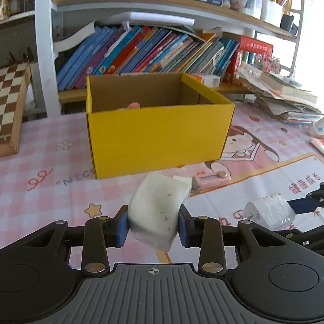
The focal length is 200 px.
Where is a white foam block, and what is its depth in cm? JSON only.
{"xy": [156, 212], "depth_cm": 13.4}
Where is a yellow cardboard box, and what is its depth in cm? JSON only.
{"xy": [156, 139], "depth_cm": 30.6}
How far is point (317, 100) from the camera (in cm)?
54.7
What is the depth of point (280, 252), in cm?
6.0
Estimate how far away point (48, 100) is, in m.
0.466
